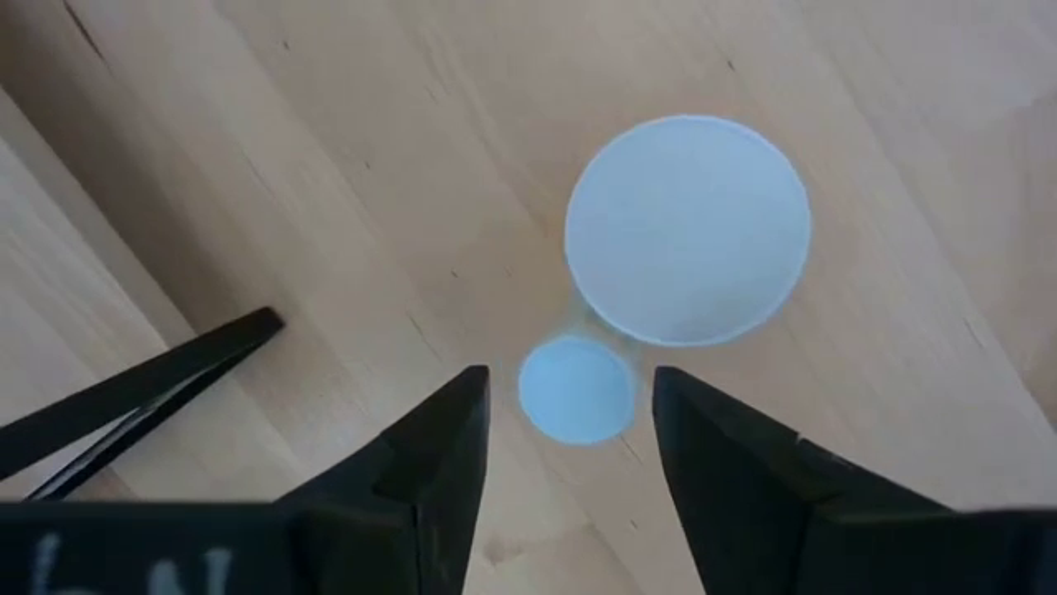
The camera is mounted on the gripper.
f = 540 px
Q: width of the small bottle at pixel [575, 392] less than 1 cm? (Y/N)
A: N
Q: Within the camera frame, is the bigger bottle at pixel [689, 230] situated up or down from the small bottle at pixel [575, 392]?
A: up
